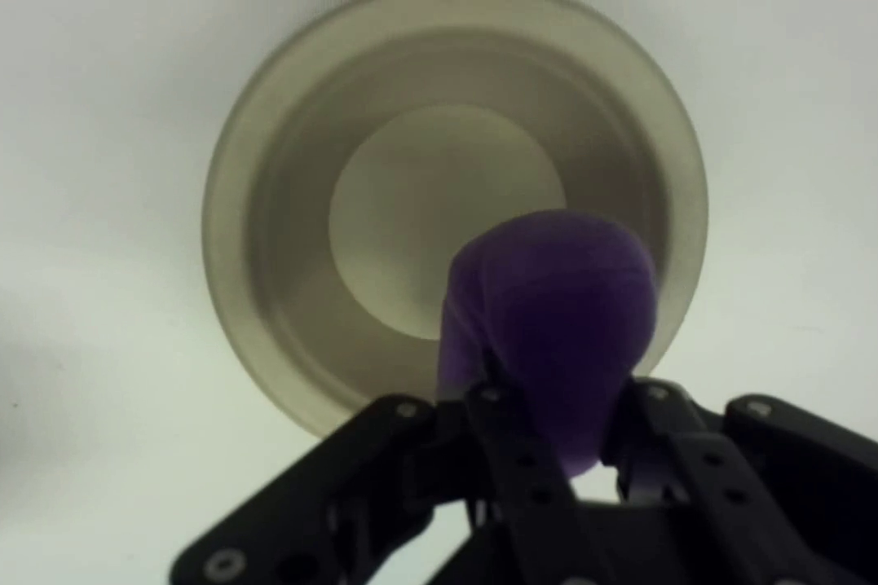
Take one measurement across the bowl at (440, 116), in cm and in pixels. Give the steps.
Actual size: about 15.1 cm
Edges: (204, 244), (698, 149)
Size in pixels = sqrt((698 - 204)^2 + (244 - 149)^2) = 503 px
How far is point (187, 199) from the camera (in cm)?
21.4
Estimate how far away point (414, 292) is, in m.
0.226
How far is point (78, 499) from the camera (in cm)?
25.5
